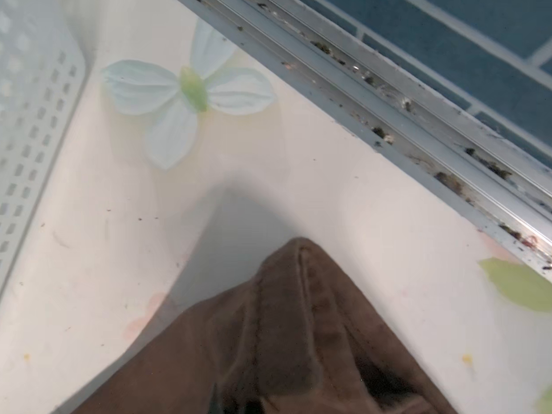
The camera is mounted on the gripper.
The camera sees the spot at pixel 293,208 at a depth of 0.176 m.
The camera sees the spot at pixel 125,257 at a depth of 0.171 m.
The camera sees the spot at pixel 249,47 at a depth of 0.195 m.
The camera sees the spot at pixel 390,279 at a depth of 0.169 m.
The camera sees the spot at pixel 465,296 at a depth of 0.168 m.
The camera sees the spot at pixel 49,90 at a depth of 0.151 m.
